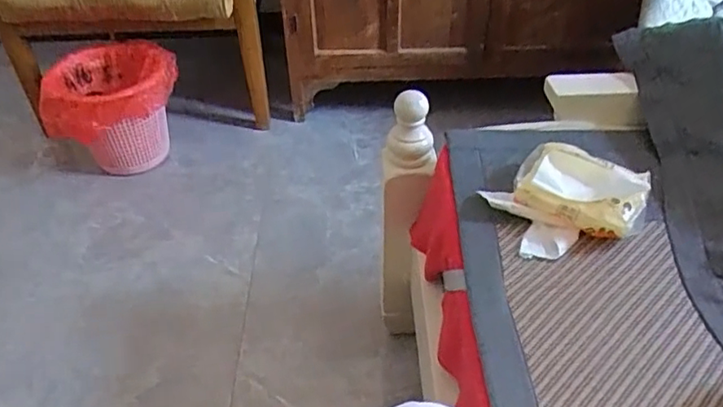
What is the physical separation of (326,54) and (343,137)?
217 millimetres

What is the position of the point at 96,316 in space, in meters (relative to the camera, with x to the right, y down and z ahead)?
(-0.495, 0.211, 1.101)

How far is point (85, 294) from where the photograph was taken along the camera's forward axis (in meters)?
1.136

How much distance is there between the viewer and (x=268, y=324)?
109.8 cm

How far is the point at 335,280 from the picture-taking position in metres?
1.182

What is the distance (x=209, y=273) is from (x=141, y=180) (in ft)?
1.303

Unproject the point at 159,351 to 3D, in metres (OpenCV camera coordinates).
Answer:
(-0.351, 0.256, 1.021)

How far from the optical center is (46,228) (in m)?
1.308

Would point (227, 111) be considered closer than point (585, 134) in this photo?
No

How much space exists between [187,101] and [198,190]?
1.424 feet

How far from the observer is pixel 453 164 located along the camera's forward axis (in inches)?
28.40

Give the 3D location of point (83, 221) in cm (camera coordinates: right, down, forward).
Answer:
(-61.8, 4.1, 131.1)

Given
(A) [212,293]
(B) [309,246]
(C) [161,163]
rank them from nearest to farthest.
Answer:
(A) [212,293] < (B) [309,246] < (C) [161,163]

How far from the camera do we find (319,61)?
152.1 cm

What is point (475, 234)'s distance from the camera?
62.2 centimetres

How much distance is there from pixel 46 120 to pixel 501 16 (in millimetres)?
1114

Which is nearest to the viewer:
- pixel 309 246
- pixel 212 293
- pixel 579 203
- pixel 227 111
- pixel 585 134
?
pixel 579 203

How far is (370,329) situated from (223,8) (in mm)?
839

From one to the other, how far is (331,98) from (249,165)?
344 millimetres

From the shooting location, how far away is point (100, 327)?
3.552 ft

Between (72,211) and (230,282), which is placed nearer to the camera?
(230,282)

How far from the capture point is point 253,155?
148.0 centimetres

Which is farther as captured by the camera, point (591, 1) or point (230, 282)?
point (591, 1)
